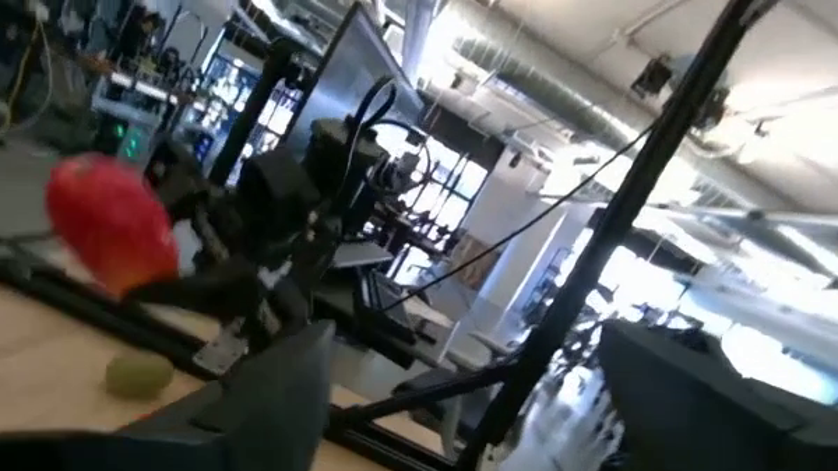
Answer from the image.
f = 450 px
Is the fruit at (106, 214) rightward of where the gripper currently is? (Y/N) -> N
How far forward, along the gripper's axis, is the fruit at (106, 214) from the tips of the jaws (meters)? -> 0.123 m ahead.
